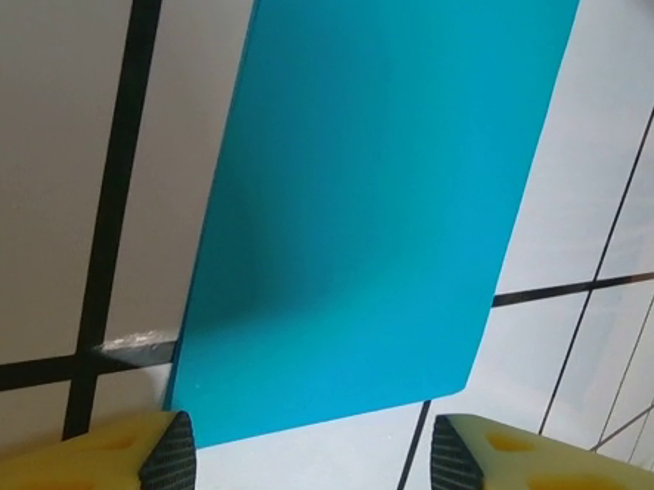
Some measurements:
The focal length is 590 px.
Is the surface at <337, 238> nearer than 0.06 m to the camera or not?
no
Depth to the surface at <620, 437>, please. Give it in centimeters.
36.3 cm
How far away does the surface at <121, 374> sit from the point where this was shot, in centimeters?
8.8 cm
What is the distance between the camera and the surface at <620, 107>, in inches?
7.5 in
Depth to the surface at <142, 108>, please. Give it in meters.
0.075 m
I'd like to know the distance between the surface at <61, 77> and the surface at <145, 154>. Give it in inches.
0.6 in
